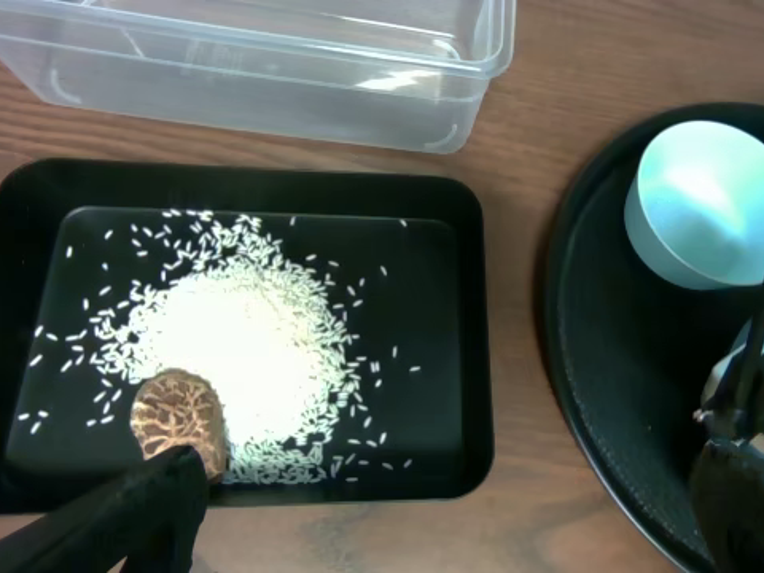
The shallow black tray at (10, 471): offset from the fingertips, in the hand frame, in centimetres? Just the number. Count left and down and forward as positive.
23.2, 13.5, 12.8
what's the side-to-side gap from the fingers to the light-blue cup at (713, 198)
Answer in centimetres. Just the number. Count left as positive.
-19.4
please estimate depth for the light-blue cup at (713, 198)
Answer in centimetres. Just the number.
38.0
